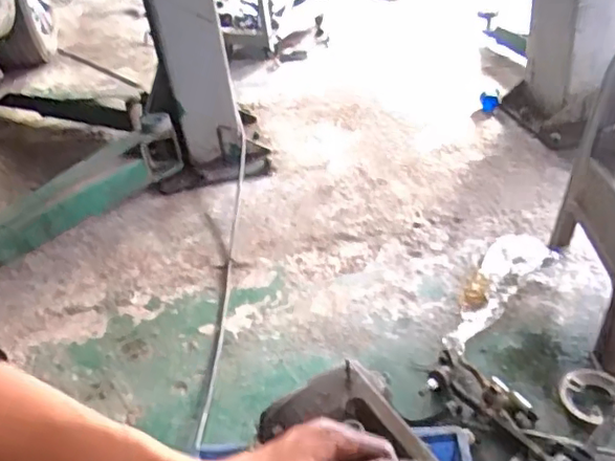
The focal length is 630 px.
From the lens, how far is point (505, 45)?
260.9cm

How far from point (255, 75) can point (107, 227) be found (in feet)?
3.779

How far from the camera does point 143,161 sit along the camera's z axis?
6.149ft

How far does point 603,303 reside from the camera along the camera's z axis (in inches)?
53.66

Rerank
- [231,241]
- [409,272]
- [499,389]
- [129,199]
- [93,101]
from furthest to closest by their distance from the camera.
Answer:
[93,101], [129,199], [231,241], [409,272], [499,389]

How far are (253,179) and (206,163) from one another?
0.509ft

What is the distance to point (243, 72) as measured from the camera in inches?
101.11

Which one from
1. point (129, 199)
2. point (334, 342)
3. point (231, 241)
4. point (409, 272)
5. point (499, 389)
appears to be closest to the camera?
point (499, 389)

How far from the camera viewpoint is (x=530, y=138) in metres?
2.004

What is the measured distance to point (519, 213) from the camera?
1632mm

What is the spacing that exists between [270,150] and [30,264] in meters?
0.800

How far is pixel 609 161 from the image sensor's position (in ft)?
4.187

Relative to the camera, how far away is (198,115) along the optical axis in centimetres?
186.8

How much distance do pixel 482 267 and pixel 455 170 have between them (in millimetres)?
499

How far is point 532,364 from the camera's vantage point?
1225 millimetres

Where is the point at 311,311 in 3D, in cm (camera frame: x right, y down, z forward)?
(1.2, 18.3, 142.3)

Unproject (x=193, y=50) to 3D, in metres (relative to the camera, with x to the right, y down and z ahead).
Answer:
(-0.320, -0.510, 1.780)

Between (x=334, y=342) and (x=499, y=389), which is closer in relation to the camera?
(x=499, y=389)

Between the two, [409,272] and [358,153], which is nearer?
[409,272]

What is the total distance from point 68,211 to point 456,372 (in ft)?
3.964

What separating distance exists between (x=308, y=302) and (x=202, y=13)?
0.864m

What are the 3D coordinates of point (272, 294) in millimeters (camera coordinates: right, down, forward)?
(-78, 150, 1477)

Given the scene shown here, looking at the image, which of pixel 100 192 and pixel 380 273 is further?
pixel 100 192
